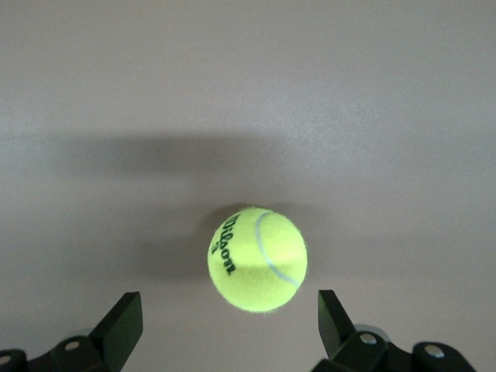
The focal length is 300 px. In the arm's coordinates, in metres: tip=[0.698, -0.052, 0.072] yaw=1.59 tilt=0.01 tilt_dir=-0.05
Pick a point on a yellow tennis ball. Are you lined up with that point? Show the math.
Yellow tennis ball: at (257, 251)
Where the gripper would land: (231, 280)
Error right in the picture ≈ 0.015 m
Error up in the picture ≈ 0.018 m
Picture right, in the arm's axes = (cos(yaw), sin(yaw)) = (cos(1.59), sin(1.59)) = (-0.019, 1.000)
Picture up, in the arm's axes = (-sin(yaw), cos(yaw)) = (-1.000, -0.019)
Move = error right × picture right + error up × picture up = 0.015 × (-0.019, 1.000) + 0.018 × (-1.000, -0.019) = (-0.018, 0.015) m
Target = tip + move = (0.698, -0.052) + (-0.018, 0.015) = (0.680, -0.037) m
Length of the move = √((-0.018)² + 0.015²) = 0.023 m
Lined up (within 0.02 m)? 0.023 ≥ 0.02, so no
